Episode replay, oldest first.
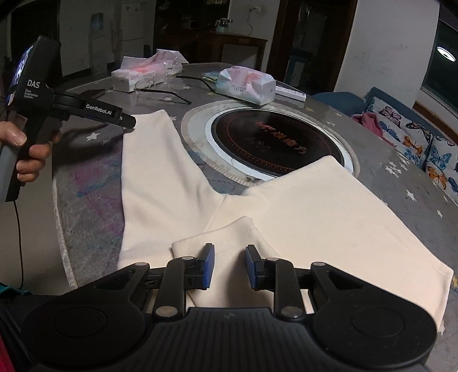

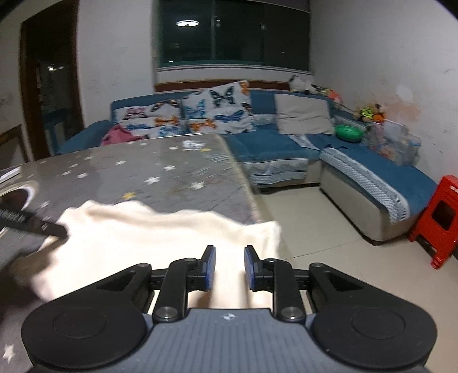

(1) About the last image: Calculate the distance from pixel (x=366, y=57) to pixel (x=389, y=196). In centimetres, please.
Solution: 158.9
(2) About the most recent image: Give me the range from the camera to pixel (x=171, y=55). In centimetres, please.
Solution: 214.2
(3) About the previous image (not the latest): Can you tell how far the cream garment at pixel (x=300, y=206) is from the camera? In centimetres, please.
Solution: 22.3
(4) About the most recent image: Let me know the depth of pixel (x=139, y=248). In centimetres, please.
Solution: 19.9
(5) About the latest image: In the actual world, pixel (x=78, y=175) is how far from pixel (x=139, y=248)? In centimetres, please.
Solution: 33.5
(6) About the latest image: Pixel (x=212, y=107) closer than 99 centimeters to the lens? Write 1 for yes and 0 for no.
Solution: 0
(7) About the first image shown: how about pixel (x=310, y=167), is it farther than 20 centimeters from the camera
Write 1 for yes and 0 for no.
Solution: 1
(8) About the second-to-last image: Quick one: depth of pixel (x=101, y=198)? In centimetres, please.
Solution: 20.3
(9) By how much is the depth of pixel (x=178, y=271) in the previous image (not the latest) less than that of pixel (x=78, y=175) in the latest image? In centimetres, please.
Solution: 31.0
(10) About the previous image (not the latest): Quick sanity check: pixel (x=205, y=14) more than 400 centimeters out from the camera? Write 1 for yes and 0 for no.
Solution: 0
